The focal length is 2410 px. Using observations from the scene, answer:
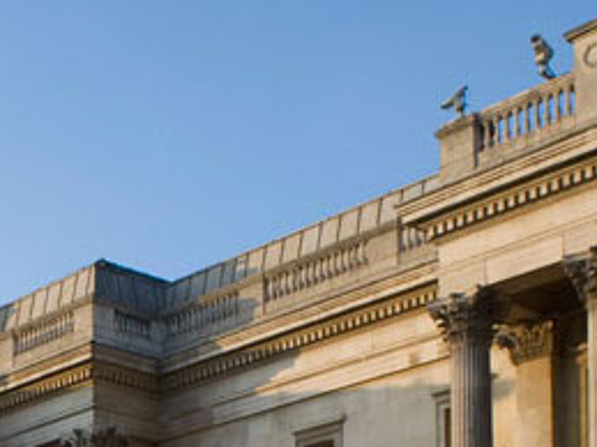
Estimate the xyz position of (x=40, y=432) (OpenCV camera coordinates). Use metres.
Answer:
(-4.80, 3.89, 44.73)

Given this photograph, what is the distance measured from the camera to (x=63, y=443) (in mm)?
43883

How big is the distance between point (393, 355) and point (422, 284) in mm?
1770

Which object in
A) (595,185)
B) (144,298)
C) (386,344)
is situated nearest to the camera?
(595,185)

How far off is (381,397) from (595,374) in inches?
301

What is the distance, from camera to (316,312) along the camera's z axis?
1606 inches

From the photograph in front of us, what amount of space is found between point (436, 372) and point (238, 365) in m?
5.05

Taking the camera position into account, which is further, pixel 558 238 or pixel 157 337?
pixel 157 337

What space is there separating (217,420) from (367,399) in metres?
3.91

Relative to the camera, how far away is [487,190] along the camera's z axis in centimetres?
3492

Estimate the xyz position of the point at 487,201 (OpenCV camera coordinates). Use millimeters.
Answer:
(2726, -316, 35074)

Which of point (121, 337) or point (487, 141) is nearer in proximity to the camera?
point (487, 141)

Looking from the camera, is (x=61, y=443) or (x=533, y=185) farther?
(x=61, y=443)

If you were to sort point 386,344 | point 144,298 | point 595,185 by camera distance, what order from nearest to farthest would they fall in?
1. point 595,185
2. point 386,344
3. point 144,298

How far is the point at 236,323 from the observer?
4329cm

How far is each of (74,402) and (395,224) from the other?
7.64 m

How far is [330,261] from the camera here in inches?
1637

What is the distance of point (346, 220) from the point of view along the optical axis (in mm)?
43696

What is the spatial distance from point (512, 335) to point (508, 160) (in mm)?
3395

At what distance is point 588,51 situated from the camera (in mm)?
34248

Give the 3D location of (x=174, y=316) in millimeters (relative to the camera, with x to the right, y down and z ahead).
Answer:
(-2343, 1760, 45379)

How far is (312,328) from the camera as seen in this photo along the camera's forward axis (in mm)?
40996

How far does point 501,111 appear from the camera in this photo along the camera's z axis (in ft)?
119
